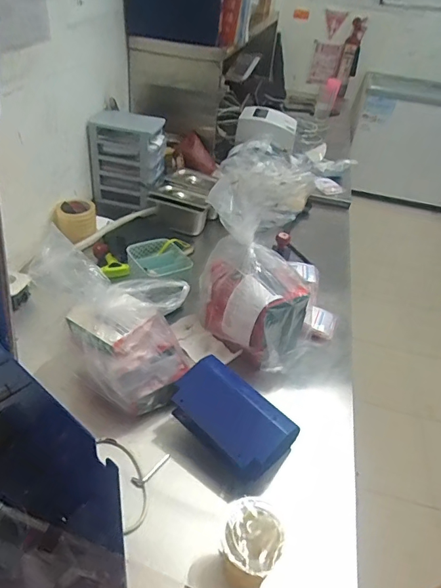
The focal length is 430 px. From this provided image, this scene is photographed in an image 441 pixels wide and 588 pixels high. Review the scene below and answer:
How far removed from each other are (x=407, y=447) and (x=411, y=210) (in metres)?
1.52

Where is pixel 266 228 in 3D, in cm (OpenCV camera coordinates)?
(12.8, -18.2, 120.3)

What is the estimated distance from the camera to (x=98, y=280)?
68.5cm

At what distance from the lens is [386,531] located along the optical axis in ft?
4.55

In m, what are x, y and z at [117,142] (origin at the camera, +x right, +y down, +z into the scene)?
(-0.279, -0.408, 1.174)

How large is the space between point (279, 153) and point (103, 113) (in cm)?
57.6

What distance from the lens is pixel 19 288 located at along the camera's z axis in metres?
0.93

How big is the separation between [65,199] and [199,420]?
0.70 metres

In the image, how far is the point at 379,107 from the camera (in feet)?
8.41

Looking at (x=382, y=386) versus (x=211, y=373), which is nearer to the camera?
(x=211, y=373)

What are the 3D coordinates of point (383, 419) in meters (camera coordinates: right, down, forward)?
(0.666, 0.513, 1.777)

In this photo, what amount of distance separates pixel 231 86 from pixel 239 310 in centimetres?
173.9

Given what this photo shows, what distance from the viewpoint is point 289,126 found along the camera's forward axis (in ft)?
5.04

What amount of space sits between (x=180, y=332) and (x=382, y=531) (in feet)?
3.37

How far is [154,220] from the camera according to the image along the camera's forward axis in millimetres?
1224

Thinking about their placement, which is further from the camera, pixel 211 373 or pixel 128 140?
pixel 128 140

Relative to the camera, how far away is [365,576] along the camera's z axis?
4.375 feet

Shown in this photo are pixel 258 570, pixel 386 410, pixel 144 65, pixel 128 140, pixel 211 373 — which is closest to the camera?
pixel 258 570

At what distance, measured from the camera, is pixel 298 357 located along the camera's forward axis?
34.59 inches

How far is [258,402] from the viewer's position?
71.3 cm

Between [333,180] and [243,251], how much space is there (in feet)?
2.64

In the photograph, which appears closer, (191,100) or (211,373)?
(211,373)

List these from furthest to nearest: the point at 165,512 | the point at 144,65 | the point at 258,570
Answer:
1. the point at 144,65
2. the point at 165,512
3. the point at 258,570
